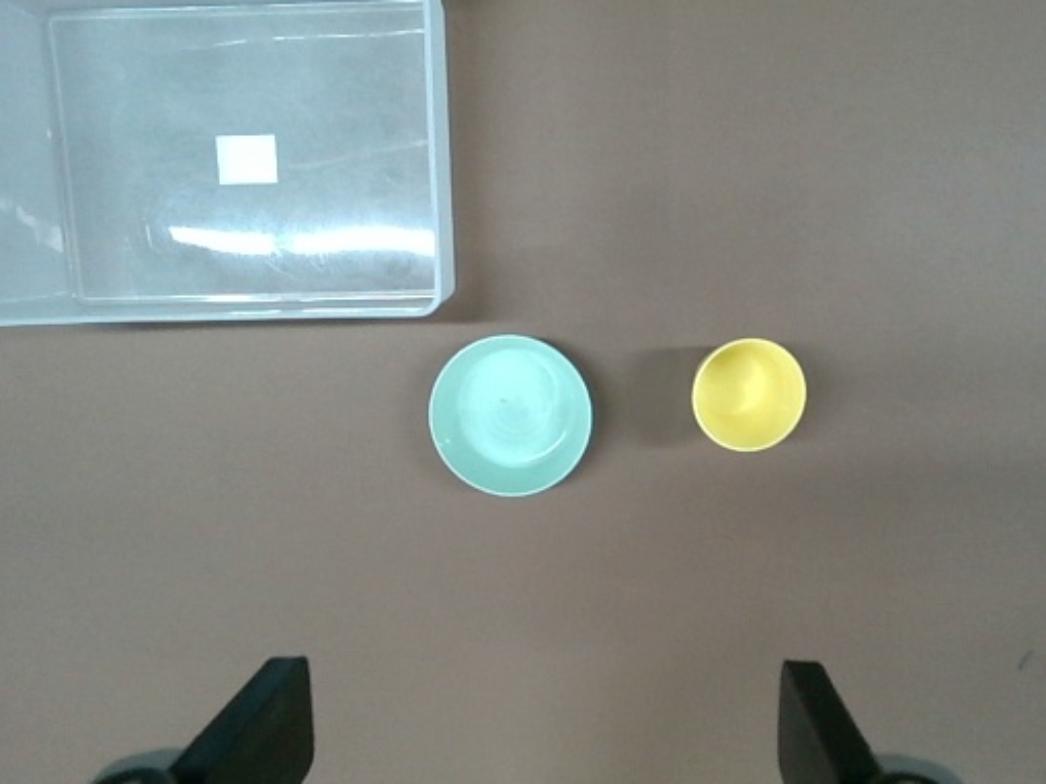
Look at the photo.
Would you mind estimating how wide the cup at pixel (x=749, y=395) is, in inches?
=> approximately 3.3 inches
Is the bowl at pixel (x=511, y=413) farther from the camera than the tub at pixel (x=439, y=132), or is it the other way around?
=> the bowl
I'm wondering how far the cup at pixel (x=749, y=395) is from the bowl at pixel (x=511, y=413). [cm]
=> approximately 18.4 centimeters
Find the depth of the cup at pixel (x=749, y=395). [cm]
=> approximately 60.0 centimeters
